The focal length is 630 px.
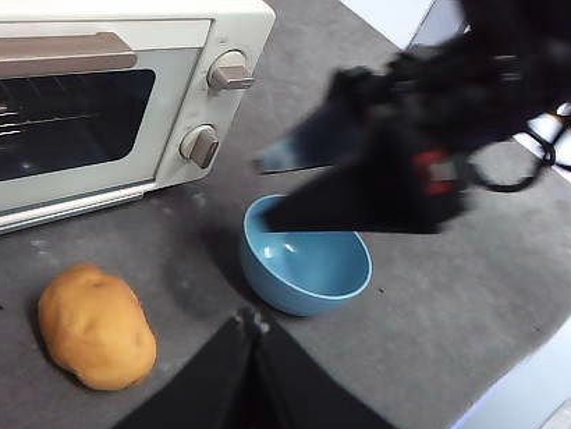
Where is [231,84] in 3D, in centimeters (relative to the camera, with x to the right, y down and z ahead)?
(-4.2, -10.2, 49.2)

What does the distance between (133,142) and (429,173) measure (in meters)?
0.259

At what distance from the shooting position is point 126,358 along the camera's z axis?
0.408 m

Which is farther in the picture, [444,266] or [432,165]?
[444,266]

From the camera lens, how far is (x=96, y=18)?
383mm

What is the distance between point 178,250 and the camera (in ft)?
1.817

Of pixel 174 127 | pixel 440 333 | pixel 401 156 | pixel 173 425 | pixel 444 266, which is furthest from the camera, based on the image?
pixel 444 266

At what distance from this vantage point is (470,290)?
2.251 feet

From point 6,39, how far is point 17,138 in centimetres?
9.0

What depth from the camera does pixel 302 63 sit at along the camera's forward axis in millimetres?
923

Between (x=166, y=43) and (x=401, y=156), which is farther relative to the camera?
(x=166, y=43)

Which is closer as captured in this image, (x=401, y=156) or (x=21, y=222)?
(x=401, y=156)

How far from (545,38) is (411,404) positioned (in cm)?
32.4

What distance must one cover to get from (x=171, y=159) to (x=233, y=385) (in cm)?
46.3

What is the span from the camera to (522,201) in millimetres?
880

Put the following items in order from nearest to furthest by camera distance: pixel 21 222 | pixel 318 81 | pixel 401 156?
pixel 401 156
pixel 21 222
pixel 318 81

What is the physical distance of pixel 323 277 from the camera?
57.6 cm

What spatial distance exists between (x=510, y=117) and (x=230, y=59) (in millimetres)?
232

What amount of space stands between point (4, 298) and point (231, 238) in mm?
212

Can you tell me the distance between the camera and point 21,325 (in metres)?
0.439

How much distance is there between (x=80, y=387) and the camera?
0.425 meters

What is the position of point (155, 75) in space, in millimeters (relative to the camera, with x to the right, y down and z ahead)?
(-95, -102, 456)

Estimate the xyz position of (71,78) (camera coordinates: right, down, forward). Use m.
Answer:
(-0.142, -0.090, 0.412)
